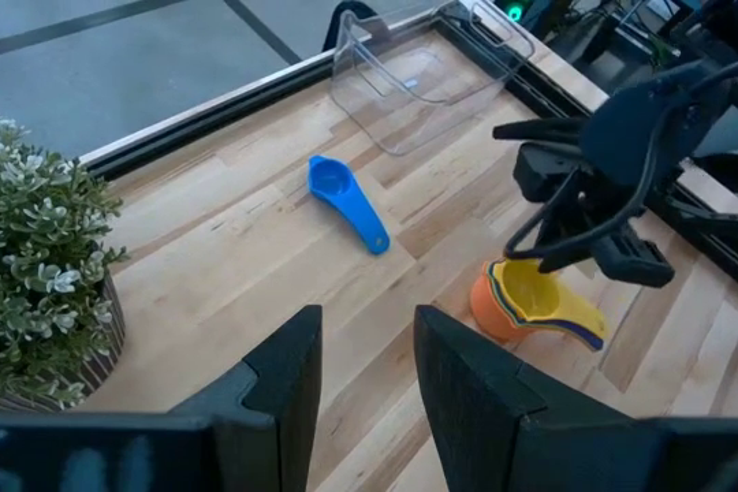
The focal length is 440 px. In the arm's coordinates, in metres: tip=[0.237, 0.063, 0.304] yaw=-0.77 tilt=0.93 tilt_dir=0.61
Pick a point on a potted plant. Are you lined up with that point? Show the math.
Potted plant: pixel (10, 320)
Going straight down, the gripper lands at: (253, 468)
Gap right in the picture ≈ -0.139 m
Gap up in the picture ≈ 0.042 m
Picture right, in the arm's axes = (cos(yaw), sin(yaw)) = (cos(-0.77), sin(-0.77)) = (0.718, -0.696)
Picture up, in the arm's axes = (-sin(yaw), cos(yaw)) = (0.696, 0.718)
Move = gap right × picture right + gap up × picture up = -0.139 × (0.718, -0.696) + 0.042 × (0.696, 0.718) = (-0.071, 0.127) m
Goal = tip + move = (0.237, 0.063) + (-0.071, 0.127) = (0.166, 0.190) m
Length of the move = √((-0.071)² + 0.127²) = 0.145 m
Lined up (within 0.02 m)? 0.145 ≥ 0.02, so no
